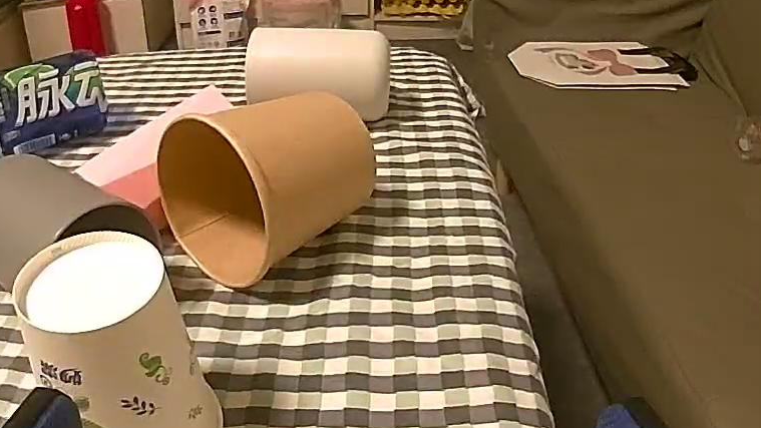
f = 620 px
Q1. Suppose a robot must pull the pink box at pixel x=127, y=170, not push it, so it lines up with the image centre. Which side of the pink box at pixel x=127, y=170 should the gripper hold, right or left?
A1. right

Q2. If a depth map placed the brown paper cup at pixel x=217, y=179 at the distance where the white cup at pixel x=93, y=302 really is, would the mapped distance for the brown paper cup at pixel x=217, y=179 be too low or too high?
A2. too low

Q3. For the brown paper cup at pixel x=217, y=179 and the white cup at pixel x=93, y=302 to be equally far from the camera by moving only the white cup at pixel x=93, y=302, should the white cup at pixel x=93, y=302 go toward the camera or away from the camera?
A3. away from the camera

Q4. To move the brown paper cup at pixel x=217, y=179 farther from the frame's centre, would a right or left pan of the camera help?
A4. right

Q5. If I add a logo on one half, which half keeps it off the part of the pink box at pixel x=127, y=170, left or right?
A5. right

